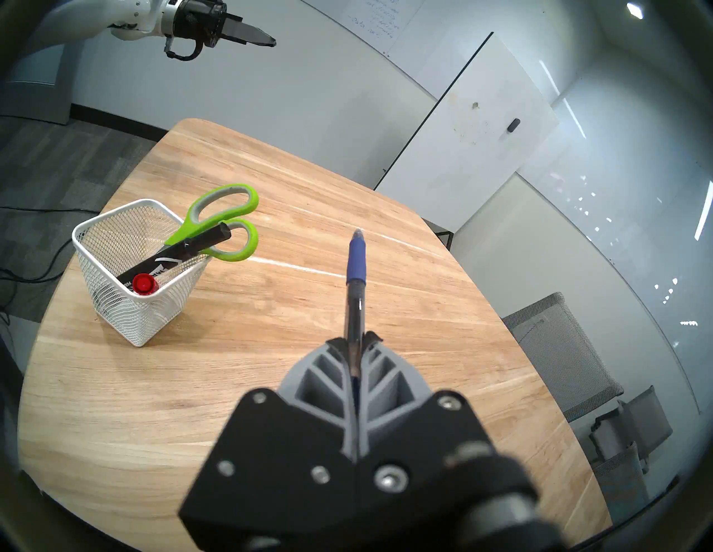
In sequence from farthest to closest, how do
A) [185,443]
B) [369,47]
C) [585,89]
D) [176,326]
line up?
[585,89] > [369,47] > [176,326] > [185,443]

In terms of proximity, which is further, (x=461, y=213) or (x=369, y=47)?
(x=461, y=213)

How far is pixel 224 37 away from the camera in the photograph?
0.342 metres

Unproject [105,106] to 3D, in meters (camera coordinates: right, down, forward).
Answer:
(-1.690, -1.109, 1.426)

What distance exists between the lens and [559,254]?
2.229m

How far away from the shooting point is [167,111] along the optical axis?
5.343 feet

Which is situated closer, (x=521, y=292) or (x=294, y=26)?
(x=294, y=26)

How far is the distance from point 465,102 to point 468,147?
39.6 cm

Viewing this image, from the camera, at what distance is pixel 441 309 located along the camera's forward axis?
2.260ft

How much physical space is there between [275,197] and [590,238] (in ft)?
8.623

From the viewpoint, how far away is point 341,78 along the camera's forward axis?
179.7 centimetres

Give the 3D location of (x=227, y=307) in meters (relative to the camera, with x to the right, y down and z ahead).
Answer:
(-0.165, 0.050, 0.347)

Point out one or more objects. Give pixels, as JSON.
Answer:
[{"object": "mesh pen holder", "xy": [116, 307]}]

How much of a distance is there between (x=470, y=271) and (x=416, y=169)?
1344 mm

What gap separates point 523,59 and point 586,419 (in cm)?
311.0

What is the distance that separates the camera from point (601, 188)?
1.994 metres

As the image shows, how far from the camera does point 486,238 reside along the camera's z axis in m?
2.851

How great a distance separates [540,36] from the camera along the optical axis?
1797mm
